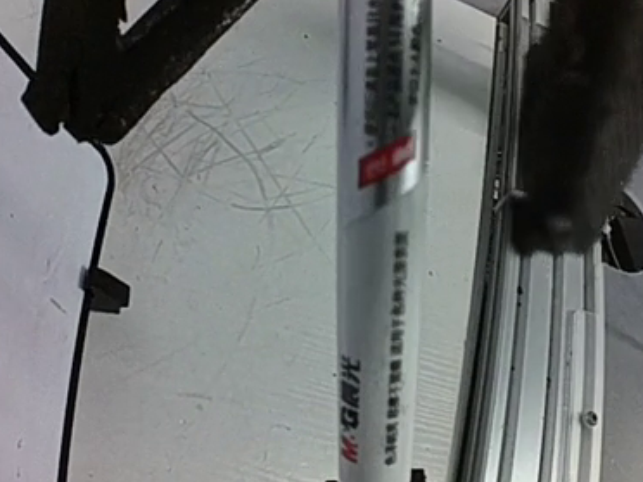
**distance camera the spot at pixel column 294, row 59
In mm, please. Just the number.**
472

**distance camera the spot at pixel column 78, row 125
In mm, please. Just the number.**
78

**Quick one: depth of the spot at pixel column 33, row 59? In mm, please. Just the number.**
399

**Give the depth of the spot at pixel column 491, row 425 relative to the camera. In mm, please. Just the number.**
347

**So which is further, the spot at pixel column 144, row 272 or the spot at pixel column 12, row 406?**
spot at pixel column 144, row 272

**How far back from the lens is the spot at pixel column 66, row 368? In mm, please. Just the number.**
274

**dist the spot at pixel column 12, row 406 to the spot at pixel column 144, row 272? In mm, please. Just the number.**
130

